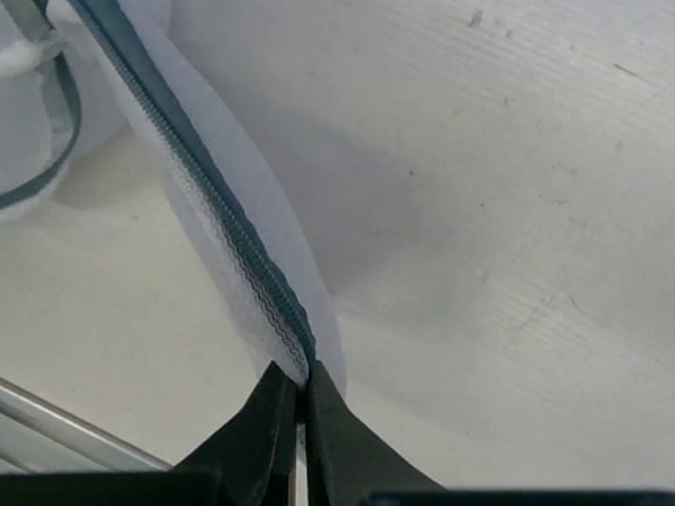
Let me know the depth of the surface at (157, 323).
~31.3 cm.
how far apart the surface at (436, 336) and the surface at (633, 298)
~8.8 cm.
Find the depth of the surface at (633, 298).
~27.8 cm.
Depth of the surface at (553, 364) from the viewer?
~29.0 cm.
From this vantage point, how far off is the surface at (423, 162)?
~27.6 cm.
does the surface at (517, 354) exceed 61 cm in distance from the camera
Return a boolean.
False
